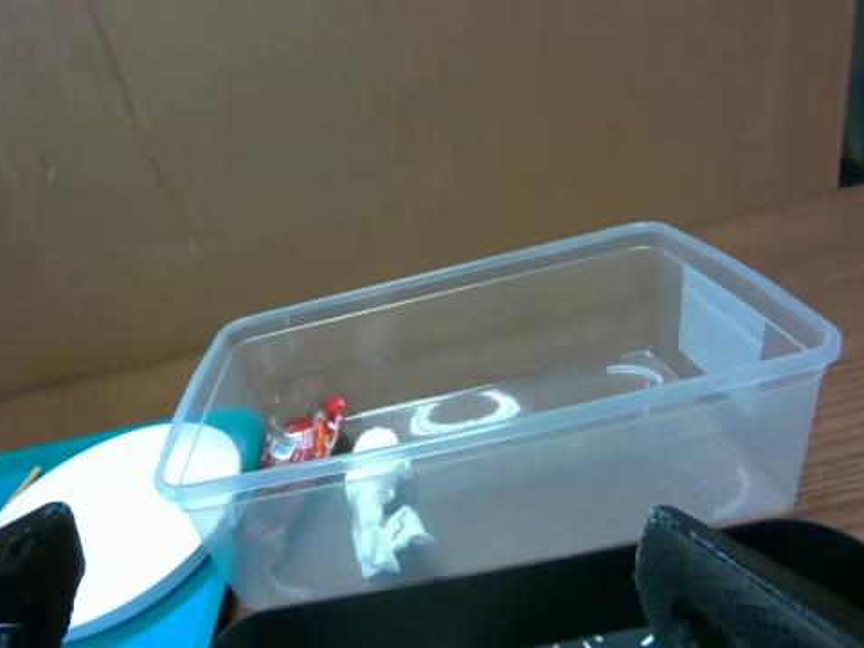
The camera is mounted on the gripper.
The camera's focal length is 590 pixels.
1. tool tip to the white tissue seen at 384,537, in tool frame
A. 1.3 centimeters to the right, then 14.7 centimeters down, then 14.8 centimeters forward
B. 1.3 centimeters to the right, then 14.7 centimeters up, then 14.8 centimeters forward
A
